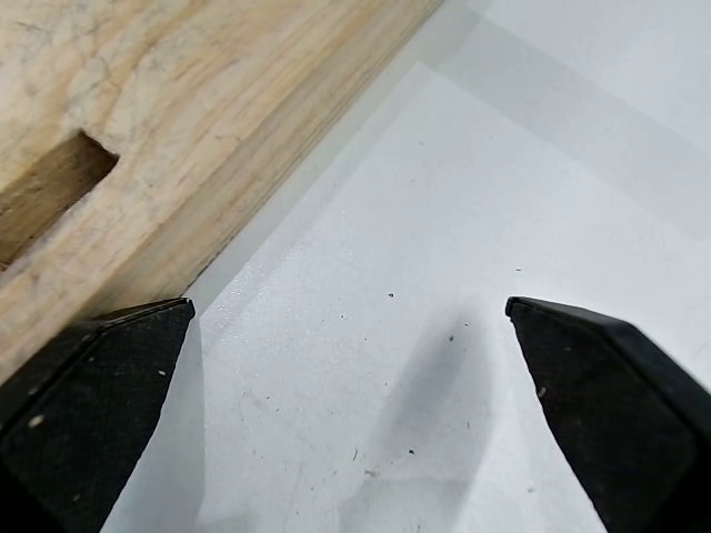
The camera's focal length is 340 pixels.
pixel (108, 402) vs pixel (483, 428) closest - Pixel (108, 402).
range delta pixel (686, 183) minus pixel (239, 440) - 37 mm.
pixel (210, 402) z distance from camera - 99 mm.
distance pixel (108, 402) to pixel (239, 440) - 41 mm.
